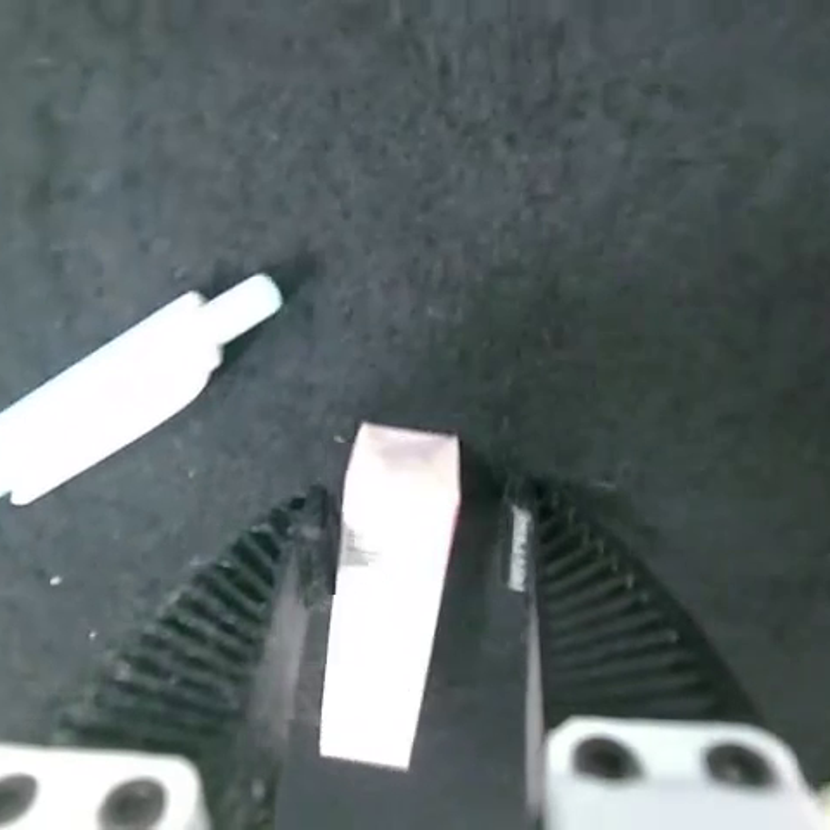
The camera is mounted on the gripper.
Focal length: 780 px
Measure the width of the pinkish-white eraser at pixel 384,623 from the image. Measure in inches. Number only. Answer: 0.7
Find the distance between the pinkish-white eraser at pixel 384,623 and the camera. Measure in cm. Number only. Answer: 12.9
